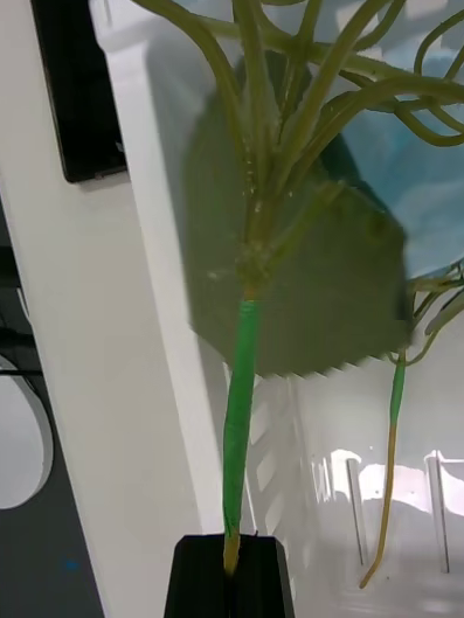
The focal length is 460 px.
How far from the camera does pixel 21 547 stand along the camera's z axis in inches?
63.32

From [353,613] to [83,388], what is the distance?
24.6 cm

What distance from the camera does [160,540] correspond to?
35.6 centimetres

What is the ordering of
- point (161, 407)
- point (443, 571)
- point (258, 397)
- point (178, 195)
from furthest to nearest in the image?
point (161, 407) > point (443, 571) > point (258, 397) > point (178, 195)

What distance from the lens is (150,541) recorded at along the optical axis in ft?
1.181

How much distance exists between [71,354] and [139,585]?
20.3 cm

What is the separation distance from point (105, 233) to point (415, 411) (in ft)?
0.761

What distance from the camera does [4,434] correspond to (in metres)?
1.467

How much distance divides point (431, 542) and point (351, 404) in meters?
0.098

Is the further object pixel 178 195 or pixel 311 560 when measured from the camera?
pixel 311 560

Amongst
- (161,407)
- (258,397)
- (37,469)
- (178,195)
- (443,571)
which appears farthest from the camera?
(37,469)

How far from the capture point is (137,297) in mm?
322

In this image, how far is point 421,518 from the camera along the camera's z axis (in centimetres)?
27.2

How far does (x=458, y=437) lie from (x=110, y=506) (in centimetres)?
26.8

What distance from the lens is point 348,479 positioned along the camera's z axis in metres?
0.284

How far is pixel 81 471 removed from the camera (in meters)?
0.371

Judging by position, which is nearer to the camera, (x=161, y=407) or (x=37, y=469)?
(x=161, y=407)

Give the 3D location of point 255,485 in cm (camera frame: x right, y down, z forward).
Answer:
(1.1, 8.5, 21.8)

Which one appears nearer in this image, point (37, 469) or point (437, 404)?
point (437, 404)

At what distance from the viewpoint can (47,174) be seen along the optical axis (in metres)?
0.330

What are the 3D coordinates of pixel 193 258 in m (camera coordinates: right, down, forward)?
(-0.015, -0.020, 0.185)

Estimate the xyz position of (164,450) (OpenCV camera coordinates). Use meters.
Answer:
(-0.050, 0.105, 0.338)

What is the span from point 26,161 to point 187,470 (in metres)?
0.254
